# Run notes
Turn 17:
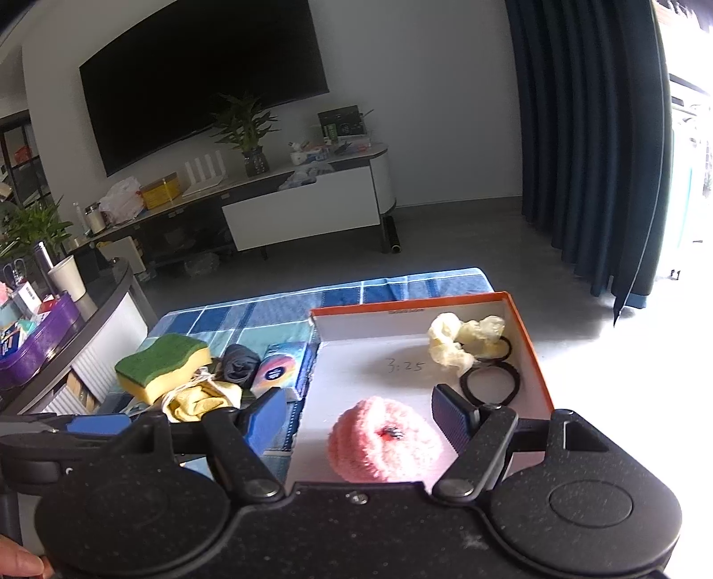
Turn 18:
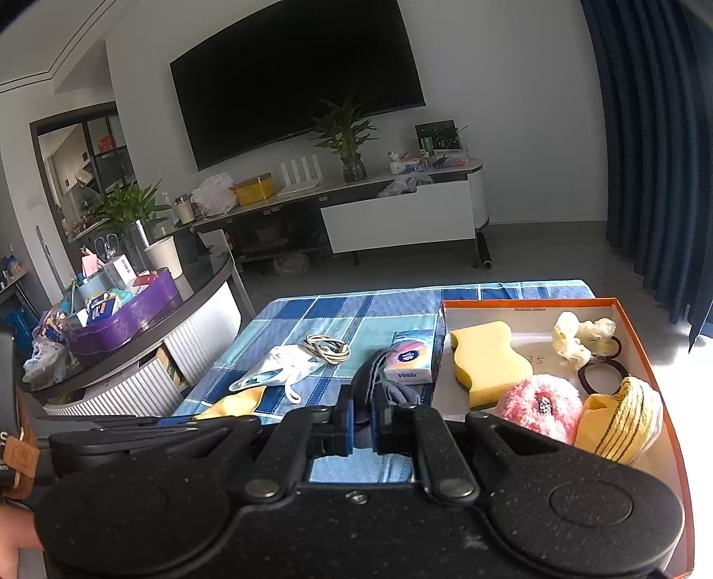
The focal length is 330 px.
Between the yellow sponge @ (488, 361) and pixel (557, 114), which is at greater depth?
Pixel (557, 114).
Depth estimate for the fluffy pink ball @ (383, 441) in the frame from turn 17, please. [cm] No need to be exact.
Approx. 21 cm.
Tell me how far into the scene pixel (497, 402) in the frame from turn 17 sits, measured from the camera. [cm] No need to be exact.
Approx. 28 cm.
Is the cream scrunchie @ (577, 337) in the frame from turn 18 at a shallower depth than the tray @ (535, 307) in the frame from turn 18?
Yep.
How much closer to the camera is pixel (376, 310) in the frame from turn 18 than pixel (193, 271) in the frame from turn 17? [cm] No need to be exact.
107 cm.
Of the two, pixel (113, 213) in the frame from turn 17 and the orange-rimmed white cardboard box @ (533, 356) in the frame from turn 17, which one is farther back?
Pixel (113, 213) in the frame from turn 17.
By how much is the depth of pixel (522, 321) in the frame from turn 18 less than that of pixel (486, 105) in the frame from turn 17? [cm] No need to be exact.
89 cm.
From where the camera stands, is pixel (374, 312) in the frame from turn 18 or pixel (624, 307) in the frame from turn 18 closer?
Pixel (374, 312) in the frame from turn 18.
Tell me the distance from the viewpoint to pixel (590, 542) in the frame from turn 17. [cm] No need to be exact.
Approx. 3 cm.
